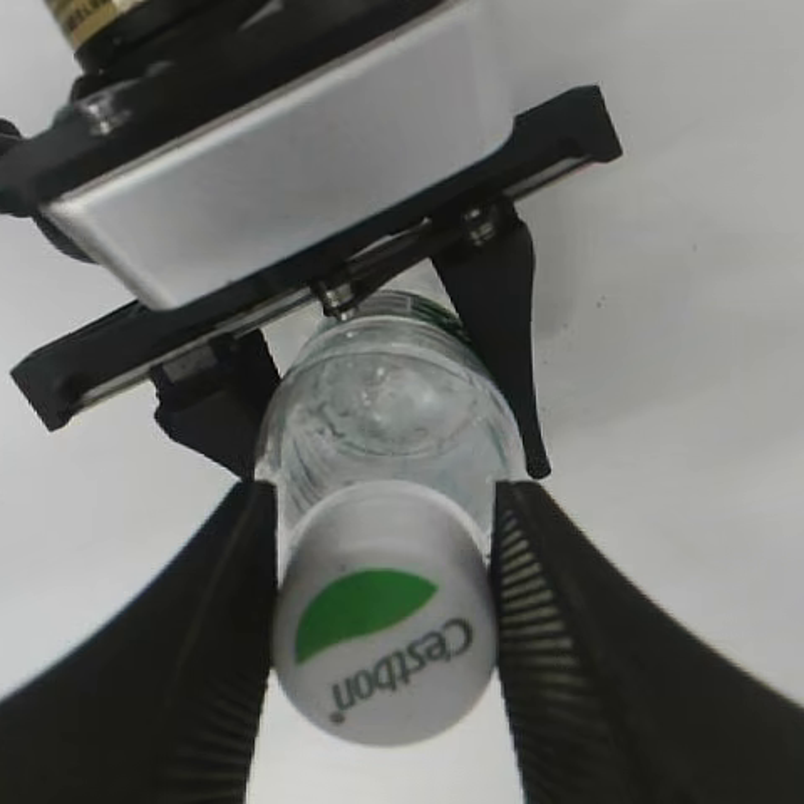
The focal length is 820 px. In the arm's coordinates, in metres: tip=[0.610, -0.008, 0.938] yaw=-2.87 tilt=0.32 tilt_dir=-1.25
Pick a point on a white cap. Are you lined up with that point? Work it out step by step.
White cap: at (379, 644)
Where the gripper would land: (388, 545)
Error right in the picture ≈ -0.001 m
Error up in the picture ≈ -0.004 m
Picture right, in the arm's axes = (cos(yaw), sin(yaw)) = (cos(-2.87), sin(-2.87)) = (-0.963, -0.268)
Picture up, in the arm's axes = (-sin(yaw), cos(yaw)) = (0.268, -0.963)
Move = error right × picture right + error up × picture up = -0.001 × (-0.963, -0.268) + (-0.004) × (0.268, -0.963) = (0.000, 0.004) m
Target = tip + move = (0.610, -0.008) + (0.000, 0.004) = (0.610, -0.004) m
Distance to move = √(0.000² + 0.004²) = 0.004 m
Lined up (within 0.02 m)? 0.004 < 0.02, so yes
